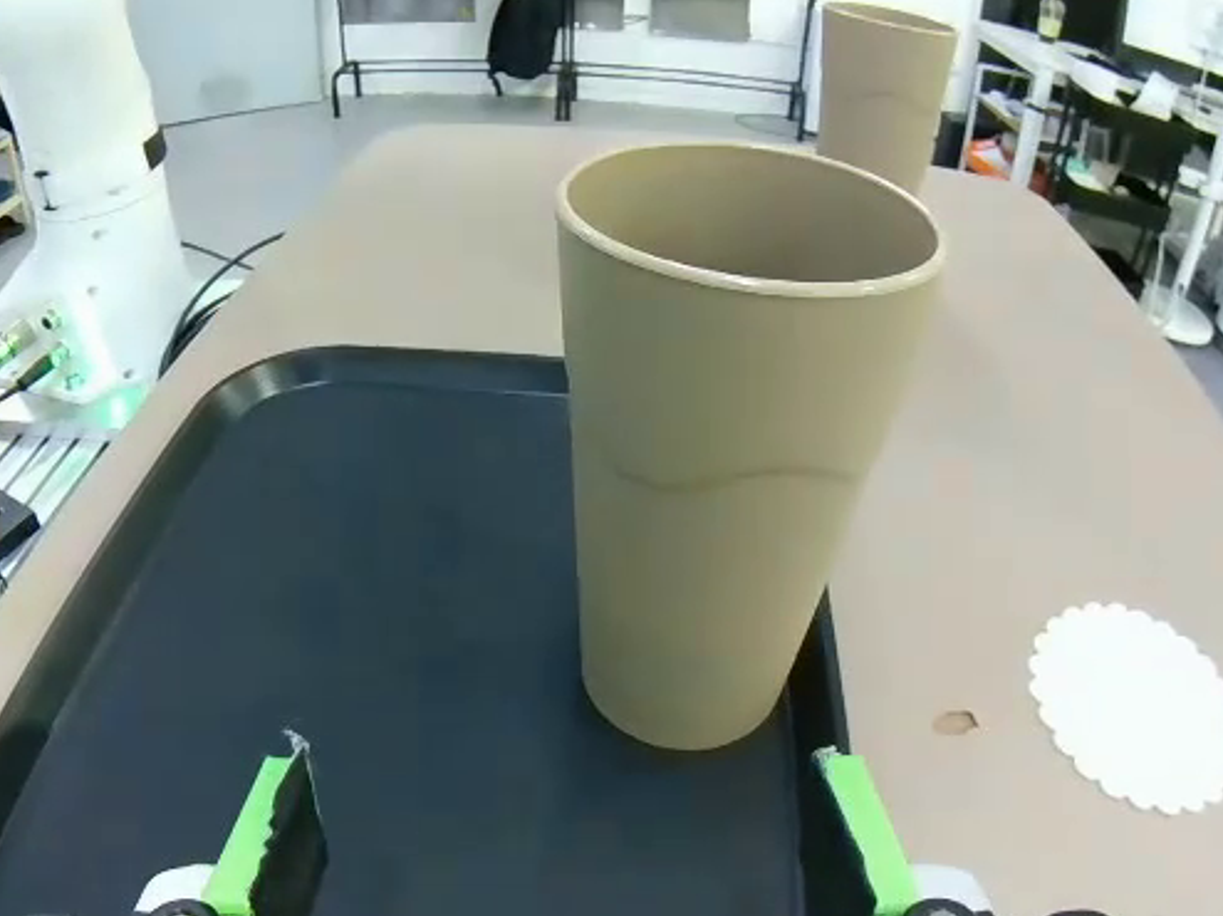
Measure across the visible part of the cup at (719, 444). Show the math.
Physical span: about 7.3 cm
Endpoints: (571, 452), (883, 437)
Span in the image = sqrt((883 - 571)^2 + (452 - 437)^2) = 312 px
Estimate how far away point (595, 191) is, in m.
0.198
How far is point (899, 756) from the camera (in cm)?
26.3
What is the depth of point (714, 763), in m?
0.258
